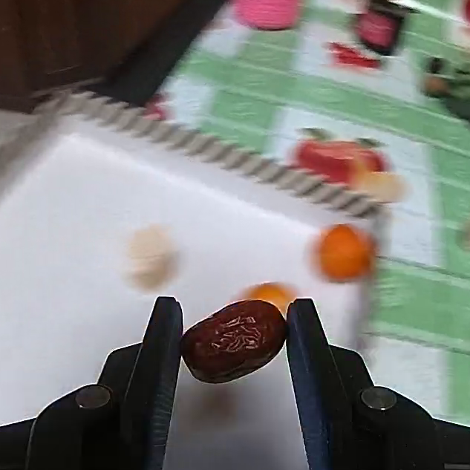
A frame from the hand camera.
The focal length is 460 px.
Query: Want the white tray at (12, 314) farther from the image centre? Push it from which side, left or right?
A) right
B) left
Result: A
Query: The orange at (342, 250) should sit in the middle of the final image. Trimming is not allowed, only adding canvas: which side, right or left?
A) left
B) right
Result: B
Query: To find the white tray at (12, 314) in a copy of this photo flipped top-to-bottom, should you look on the right or left?
A) right
B) left
Result: B
Query: If a laser dot intended for the orange at (342, 250) fell on the rough brown fruit at (243, 334), would the dot be off to the left or right of where it should be?
A) left
B) right
Result: A
Query: With equal real widths, which would appear wider in the image: the rough brown fruit at (243, 334) or the orange at (342, 250)?
A) the rough brown fruit
B) the orange
Result: A
